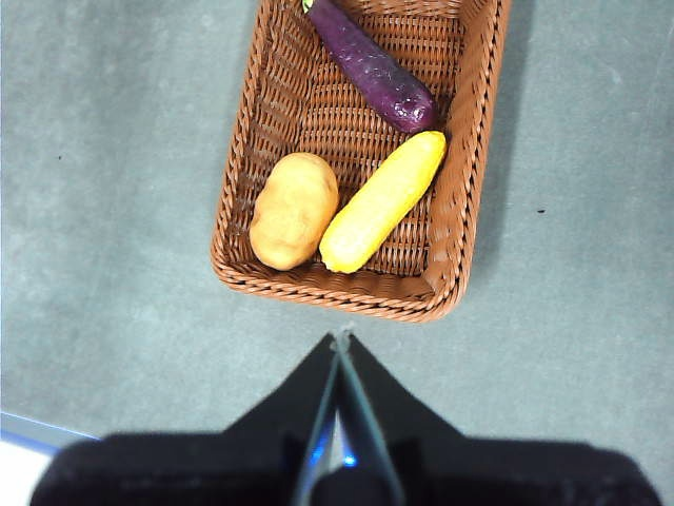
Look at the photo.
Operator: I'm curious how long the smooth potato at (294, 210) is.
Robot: 9.1 cm
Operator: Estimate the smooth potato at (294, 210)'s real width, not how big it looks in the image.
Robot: 5.6 cm
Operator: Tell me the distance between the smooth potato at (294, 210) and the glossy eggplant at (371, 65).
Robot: 13.0 cm
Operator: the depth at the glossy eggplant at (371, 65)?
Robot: 37.0 cm
